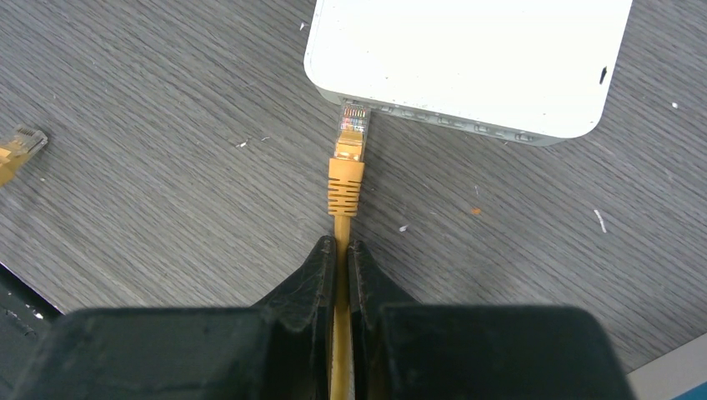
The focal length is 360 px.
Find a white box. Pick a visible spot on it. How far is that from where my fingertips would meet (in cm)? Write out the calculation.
Where the fingertips would meet: at (341, 248), depth ~ 14.9 cm
White box: at (492, 68), depth ~ 12.1 cm
Ahead = object depth - fingertip depth = 12.1 - 14.9 = -2.8 cm
Right of the fingertips ~ 5.1 cm
Down from the fingertips ~ -6.4 cm
Total distance = sqrt(ahead**2 + right**2 + down**2) = sqrt((-2.8)**2 + 5.1**2 + (-6.4)**2) = 8.6 cm
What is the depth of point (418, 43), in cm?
12.3
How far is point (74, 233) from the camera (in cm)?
16.7
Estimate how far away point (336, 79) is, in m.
0.127
